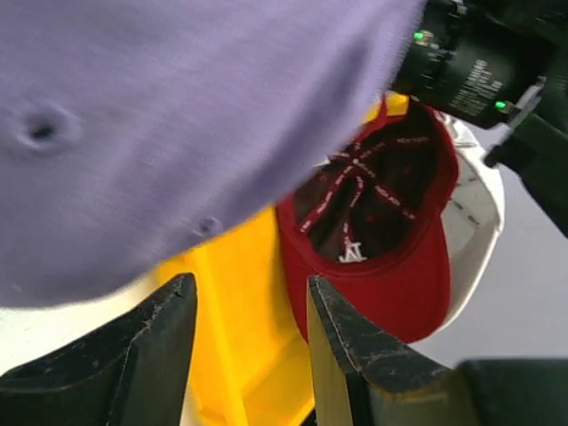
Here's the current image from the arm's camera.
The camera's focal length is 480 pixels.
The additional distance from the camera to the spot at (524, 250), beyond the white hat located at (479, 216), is 136 mm.
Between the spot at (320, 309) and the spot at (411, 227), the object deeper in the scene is the spot at (411, 227).
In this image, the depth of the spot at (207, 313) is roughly 328 mm.
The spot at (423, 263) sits 499 mm from the camera.
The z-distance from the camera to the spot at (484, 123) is 279 mm.
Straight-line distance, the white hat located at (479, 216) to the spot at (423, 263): 98 mm.
